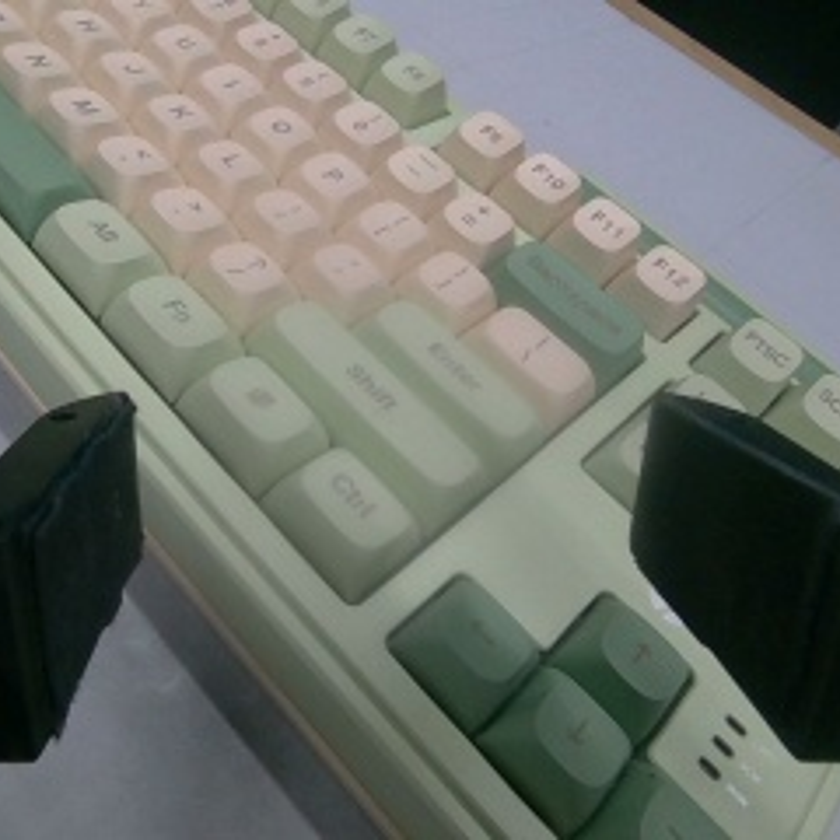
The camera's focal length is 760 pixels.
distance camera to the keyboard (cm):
15.6
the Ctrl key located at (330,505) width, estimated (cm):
2.2
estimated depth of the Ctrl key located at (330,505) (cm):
12.3
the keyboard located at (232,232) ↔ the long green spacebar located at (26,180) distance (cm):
4.1
